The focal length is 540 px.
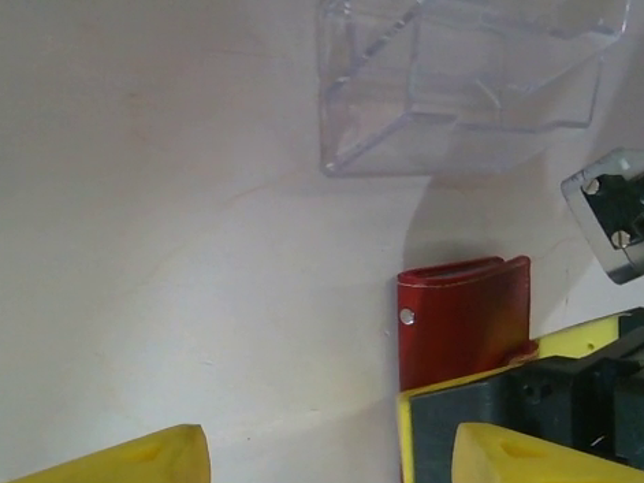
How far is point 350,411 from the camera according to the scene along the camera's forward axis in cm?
22.0

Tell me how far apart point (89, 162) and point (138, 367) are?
0.214 feet

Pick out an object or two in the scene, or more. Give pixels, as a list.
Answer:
- clear box (472, 47)

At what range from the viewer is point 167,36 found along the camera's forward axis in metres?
0.17

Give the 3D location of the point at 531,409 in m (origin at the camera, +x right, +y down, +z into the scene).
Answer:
(0.059, 0.048, 0.151)

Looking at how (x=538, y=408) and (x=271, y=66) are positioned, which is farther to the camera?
(x=271, y=66)

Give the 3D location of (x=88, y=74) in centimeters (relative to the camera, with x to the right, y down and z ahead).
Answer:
(-6.7, -4.8, 15.5)

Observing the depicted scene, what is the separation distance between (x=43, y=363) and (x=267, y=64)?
118 mm

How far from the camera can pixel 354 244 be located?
0.21 meters

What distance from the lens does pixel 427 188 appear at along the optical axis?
23.3cm

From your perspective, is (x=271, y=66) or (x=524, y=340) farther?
(x=524, y=340)

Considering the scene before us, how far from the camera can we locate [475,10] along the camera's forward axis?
24.0 centimetres

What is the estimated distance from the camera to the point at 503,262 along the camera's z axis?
0.25 meters

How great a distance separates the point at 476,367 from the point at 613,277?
7.6 cm

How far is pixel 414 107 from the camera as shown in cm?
22.5

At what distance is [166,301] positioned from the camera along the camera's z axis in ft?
0.57

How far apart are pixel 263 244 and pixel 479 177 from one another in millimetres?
116

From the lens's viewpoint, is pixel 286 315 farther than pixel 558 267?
No
